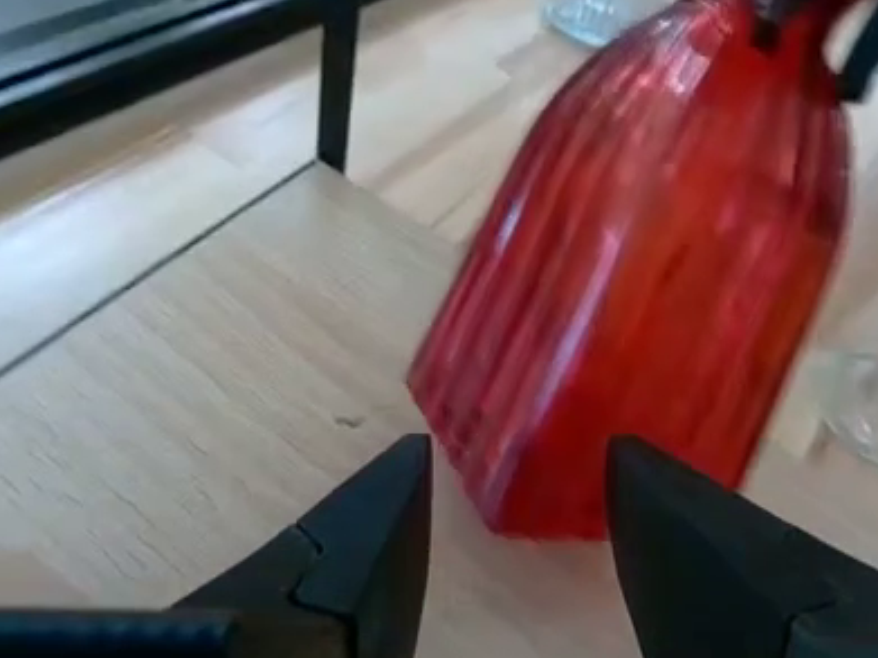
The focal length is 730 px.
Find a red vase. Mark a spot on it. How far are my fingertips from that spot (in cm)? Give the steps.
Where the fingertips would meet: pixel (529, 468), depth ~ 11.0 cm
Red vase: pixel (620, 324), depth ~ 11.5 cm
Ahead = object depth - fingertip depth = 11.5 - 11.0 = 0.5 cm
Right of the fingertips ~ 1.5 cm
Down from the fingertips ~ -2.2 cm
Distance = sqrt(ahead**2 + right**2 + down**2) = sqrt(0.5**2 + 1.5**2 + (-2.2)**2) = 2.7 cm
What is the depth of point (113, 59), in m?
0.272
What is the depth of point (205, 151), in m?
0.274
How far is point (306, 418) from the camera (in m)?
0.163
